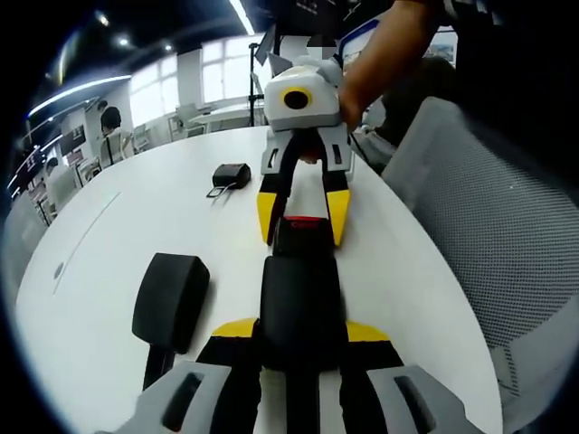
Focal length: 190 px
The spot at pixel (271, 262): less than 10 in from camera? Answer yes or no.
Yes
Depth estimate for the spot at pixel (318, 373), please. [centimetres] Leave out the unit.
8.3
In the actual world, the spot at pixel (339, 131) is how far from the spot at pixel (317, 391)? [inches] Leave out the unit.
8.8
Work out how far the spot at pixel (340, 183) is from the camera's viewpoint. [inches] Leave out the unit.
6.6
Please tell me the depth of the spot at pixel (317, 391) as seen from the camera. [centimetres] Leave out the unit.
7.9
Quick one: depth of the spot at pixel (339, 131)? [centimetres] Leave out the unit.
18.1
